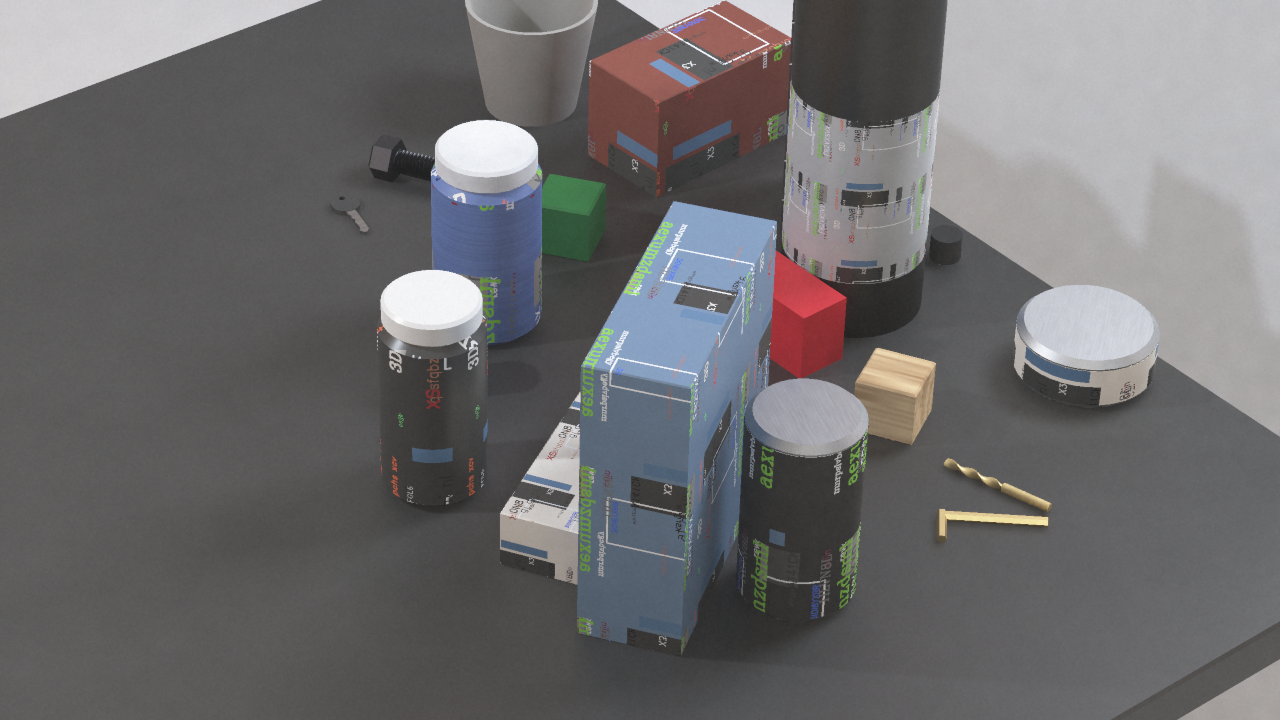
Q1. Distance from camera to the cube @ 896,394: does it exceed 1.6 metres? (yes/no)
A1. yes

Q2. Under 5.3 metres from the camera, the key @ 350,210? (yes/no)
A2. yes

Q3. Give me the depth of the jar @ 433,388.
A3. about 1.89 metres

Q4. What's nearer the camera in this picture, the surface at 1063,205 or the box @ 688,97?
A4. the box @ 688,97

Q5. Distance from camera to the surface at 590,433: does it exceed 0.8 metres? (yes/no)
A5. yes

